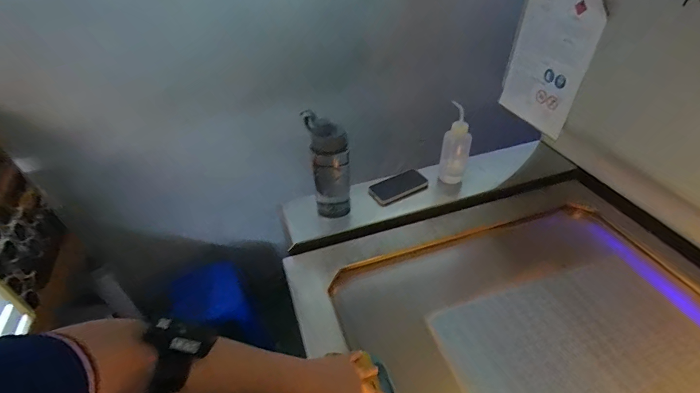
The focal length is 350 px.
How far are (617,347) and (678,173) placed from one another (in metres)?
0.413

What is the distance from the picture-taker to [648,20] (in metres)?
0.632

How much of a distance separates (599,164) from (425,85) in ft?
2.490

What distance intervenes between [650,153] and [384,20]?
0.864 m

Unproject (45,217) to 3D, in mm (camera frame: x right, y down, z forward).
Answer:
(-976, 69, 1114)

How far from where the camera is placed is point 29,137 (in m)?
1.062

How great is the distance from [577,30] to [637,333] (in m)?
0.609

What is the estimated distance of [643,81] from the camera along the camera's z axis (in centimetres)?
70.6

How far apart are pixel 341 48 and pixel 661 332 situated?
1128mm

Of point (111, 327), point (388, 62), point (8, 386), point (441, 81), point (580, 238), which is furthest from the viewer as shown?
point (441, 81)

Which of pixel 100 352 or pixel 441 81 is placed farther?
pixel 441 81

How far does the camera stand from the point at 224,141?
1.406 meters

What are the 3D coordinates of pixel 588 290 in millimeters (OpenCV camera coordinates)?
(507, 200, 738)

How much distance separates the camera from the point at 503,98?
911 millimetres

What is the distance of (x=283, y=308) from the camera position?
1573 mm

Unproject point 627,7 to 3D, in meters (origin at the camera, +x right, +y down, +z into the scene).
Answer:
(0.492, -0.336, 0.617)

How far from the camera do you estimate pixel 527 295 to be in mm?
726

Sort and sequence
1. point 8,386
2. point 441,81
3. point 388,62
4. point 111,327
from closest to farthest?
1. point 8,386
2. point 111,327
3. point 388,62
4. point 441,81

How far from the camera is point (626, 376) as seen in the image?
0.623 m

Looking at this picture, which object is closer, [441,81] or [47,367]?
[47,367]

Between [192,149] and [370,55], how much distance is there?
2.568 feet

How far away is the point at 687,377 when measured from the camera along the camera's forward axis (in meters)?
0.617

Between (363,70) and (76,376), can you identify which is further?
(363,70)
